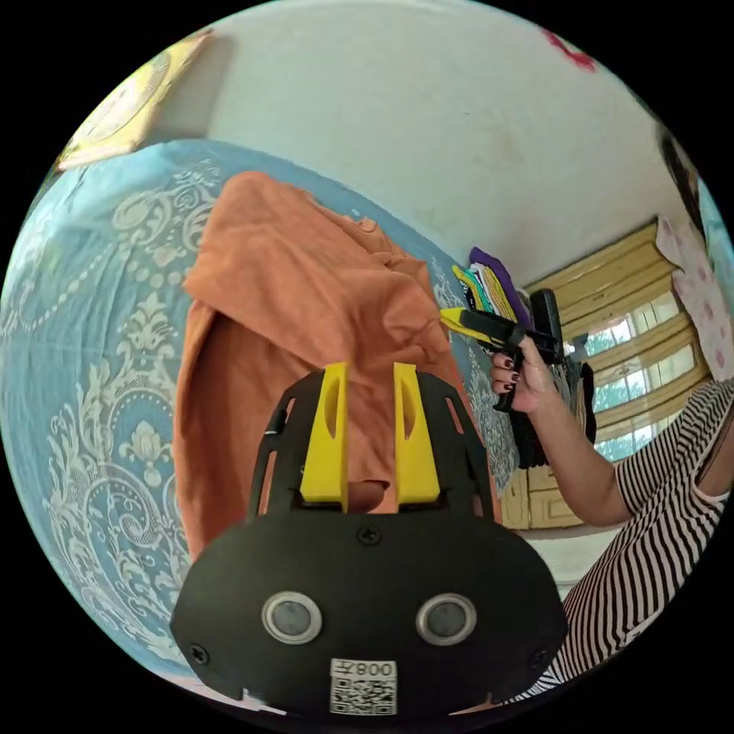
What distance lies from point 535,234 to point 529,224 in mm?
127

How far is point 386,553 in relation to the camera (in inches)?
1.68

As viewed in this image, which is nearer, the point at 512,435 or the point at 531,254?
the point at 512,435

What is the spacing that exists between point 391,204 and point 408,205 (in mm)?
72

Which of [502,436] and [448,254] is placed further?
[448,254]

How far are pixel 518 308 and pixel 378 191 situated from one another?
0.738 meters

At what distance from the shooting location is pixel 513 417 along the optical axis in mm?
866

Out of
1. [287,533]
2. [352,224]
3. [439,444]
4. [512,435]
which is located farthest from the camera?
[512,435]

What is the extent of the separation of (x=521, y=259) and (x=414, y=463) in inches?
65.93

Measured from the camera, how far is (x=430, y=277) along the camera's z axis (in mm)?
732

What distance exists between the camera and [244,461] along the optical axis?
0.673 ft

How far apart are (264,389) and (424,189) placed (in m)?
0.901

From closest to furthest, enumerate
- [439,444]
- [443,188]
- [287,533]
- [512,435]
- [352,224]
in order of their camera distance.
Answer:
[287,533] < [439,444] < [352,224] < [443,188] < [512,435]

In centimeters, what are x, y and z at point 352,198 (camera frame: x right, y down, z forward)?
(-6.0, -57.5, 56.6)

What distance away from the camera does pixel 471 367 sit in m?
0.719

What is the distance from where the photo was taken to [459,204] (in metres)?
0.715

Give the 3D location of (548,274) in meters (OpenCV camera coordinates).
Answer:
(1.485, -0.833, 1.307)

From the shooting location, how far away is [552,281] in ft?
4.190

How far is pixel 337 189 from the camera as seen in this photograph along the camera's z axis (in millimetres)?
527

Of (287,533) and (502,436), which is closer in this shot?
(287,533)

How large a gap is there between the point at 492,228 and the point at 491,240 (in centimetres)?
9.6

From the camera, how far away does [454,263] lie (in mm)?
1047

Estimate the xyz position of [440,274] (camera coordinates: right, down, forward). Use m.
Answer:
(0.296, -0.422, 0.826)
